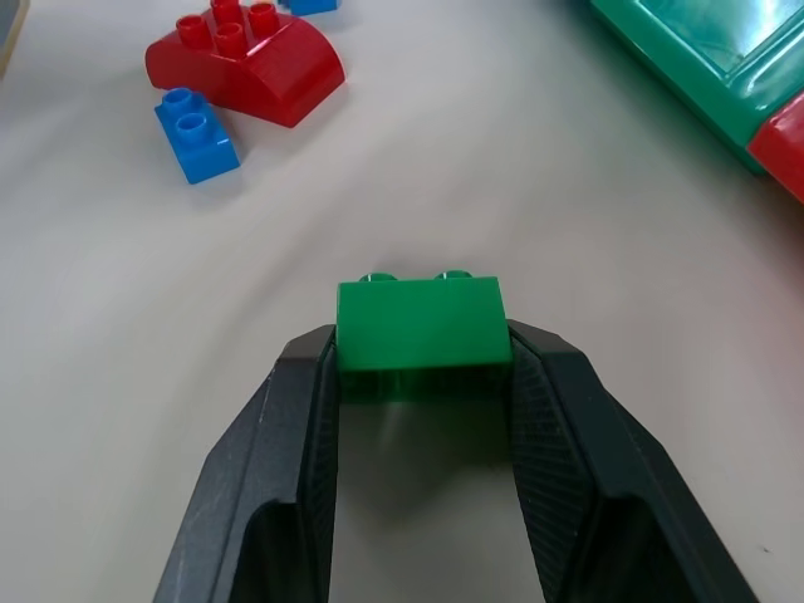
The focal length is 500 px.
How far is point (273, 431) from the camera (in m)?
0.065
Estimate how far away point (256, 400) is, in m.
0.070
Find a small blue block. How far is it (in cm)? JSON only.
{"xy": [202, 145], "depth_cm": 13.6}
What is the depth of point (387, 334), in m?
0.087
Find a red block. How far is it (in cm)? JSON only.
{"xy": [258, 62], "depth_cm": 14.6}
